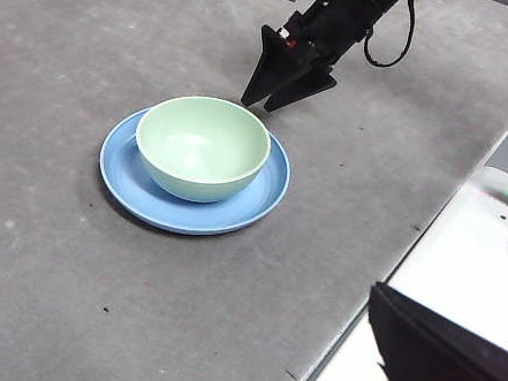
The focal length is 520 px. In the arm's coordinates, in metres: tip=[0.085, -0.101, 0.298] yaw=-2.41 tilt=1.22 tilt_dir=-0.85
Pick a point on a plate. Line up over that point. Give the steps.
Plate: at (129, 180)
Where the gripper would land: below the image
Error right in the image: about -0.047 m
Error up in the image: about 0.332 m
Image right, in the arm's axes = (cos(yaw), sin(yaw)) = (cos(-2.41), sin(-2.41)) = (-0.744, -0.668)
Image up, in the arm's axes = (-sin(yaw), cos(yaw)) = (0.668, -0.744)
Move = error right * image right + error up * image up = -0.047 * (-0.744, -0.668) + 0.332 * (0.668, -0.744) = (0.257, -0.216) m
Goal = tip + move = (0.085, -0.101) + (0.257, -0.216) = (0.342, -0.317) m
Length of the move = sqrt(0.257^2 + (-0.216)^2) = 0.336 m
Lined up before the move (within 0.02 m)? 0.336 >= 0.02, so no
